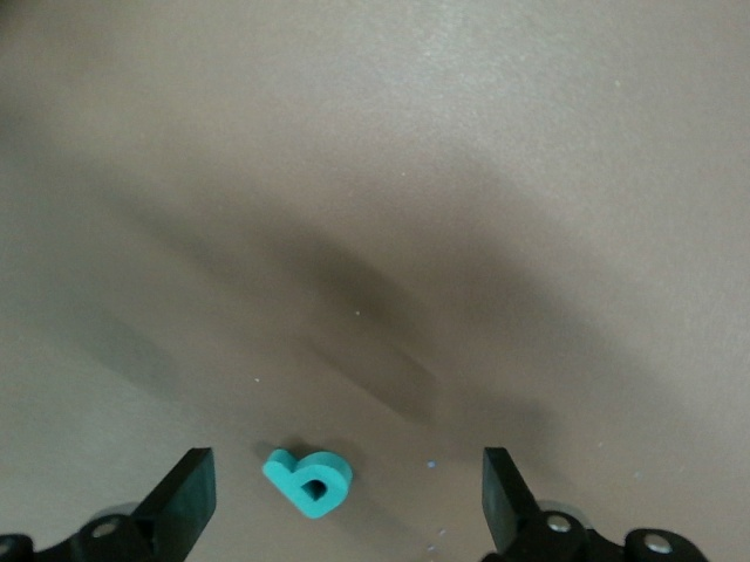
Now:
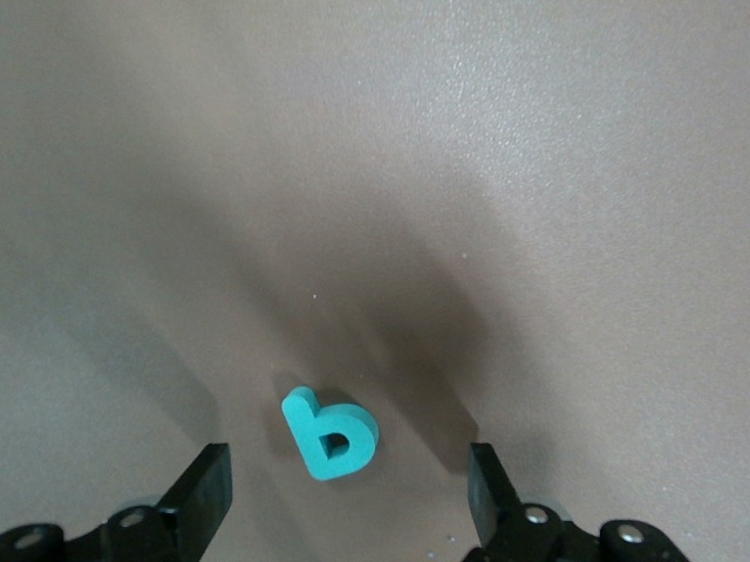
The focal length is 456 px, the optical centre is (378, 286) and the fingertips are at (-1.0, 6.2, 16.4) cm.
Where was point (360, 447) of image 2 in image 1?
[336, 487]
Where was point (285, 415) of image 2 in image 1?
[266, 476]
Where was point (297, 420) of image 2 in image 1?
[277, 478]
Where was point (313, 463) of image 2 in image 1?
[301, 504]
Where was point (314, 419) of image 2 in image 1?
[292, 474]
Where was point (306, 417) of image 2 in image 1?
[285, 474]
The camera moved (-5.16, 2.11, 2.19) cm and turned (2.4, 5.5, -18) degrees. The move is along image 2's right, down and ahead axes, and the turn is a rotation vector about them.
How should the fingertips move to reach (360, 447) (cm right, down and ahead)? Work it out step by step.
Same point in image 1: (336, 487)
Lens distortion: small
Corrected for the turn = (336, 487) rotated by (-2.4, -5.5, 18) degrees = (225, 483)
Shift in x = 225 − 360 = -135 px
Pixels from centre = 225 − 378 = -153 px
Depth = (focal length × move right − pixels from centre × move ahead) / shift = (456 × (-5.16) − (-153) × 2.19) / (-135) = (-2352.96 − (-335.07)) / (-135) = -2017.89 / (-135) = 14.9 cm
Right of the camera = (x − centre x) × depth / focal length = (360 − 378) × 14.9 / 456 = -0.6 cm
Down from the camera = (y − centre y) × depth / focal length = (447 − 286) × 14.9 / 456 = 5.3 cm
Offset = (right, down, depth) − fingertips = (-0.6, 5.3, 14.9) − (-1.0, 6.2, 16.4) = (0.4, -0.9, -1.5) cm
Between the fingers? yes
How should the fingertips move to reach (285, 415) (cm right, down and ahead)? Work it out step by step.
Same point in image 1: (266, 476)
Lens distortion: small
Corrected for the turn = (266, 476) rotated by (-2.4, -5.5, 18) degrees = (157, 452)
Shift in x = 157 − 285 = -128 px
Pixels from centre = 157 − 378 = -221 px
Depth = (focal length × move right − pixels from centre × move ahead) / shift = (456 × (-5.16) − (-221) × 2.19) / (-128) = (-2352.96 − (-483.99)) / (-128) = -1868.97 / (-128) = 14.6 cm
Right of the camera = (x − centre x) × depth / focal length = (285 − 378) × 14.6 / 456 = -3.0 cm
Down from the camera = (y − centre y) × depth / focal length = (415 − 286) × 14.6 / 456 = 4.1 cm
Offset = (right, down, depth) − fingertips = (-3.0, 4.1, 14.6) − (-1.0, 6.2, 16.4) = (-2.0, -2.1, -1.8) cm
Between the fingers? no
